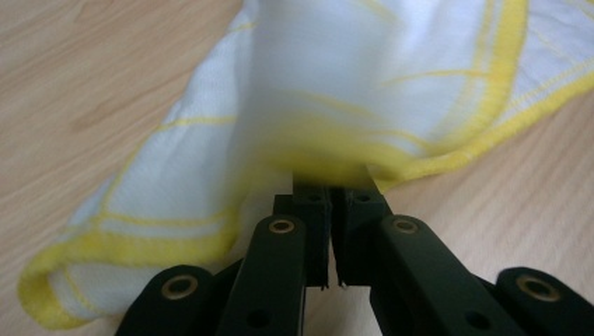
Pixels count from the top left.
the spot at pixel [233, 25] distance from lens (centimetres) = 14.0
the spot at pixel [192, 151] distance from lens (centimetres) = 10.1
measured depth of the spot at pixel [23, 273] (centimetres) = 8.6
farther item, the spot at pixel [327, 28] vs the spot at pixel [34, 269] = spot at pixel [327, 28]
